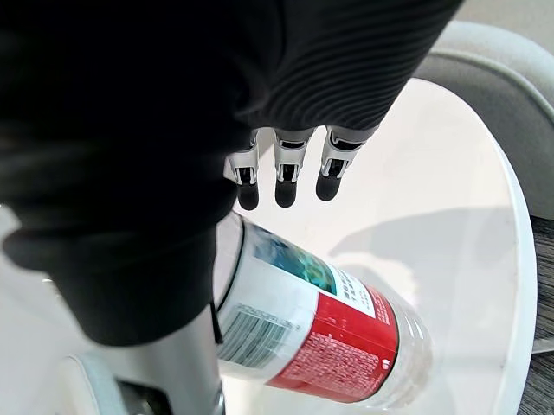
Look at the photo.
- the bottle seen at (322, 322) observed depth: 11 cm
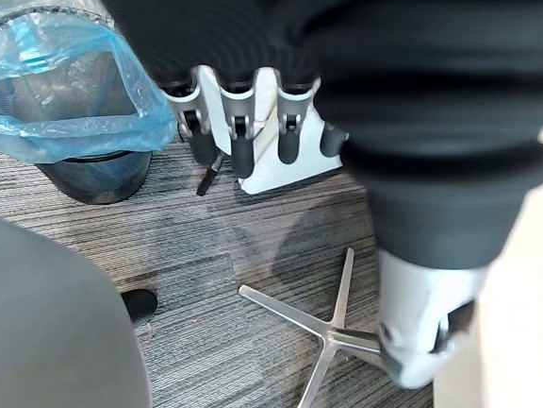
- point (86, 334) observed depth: 15 cm
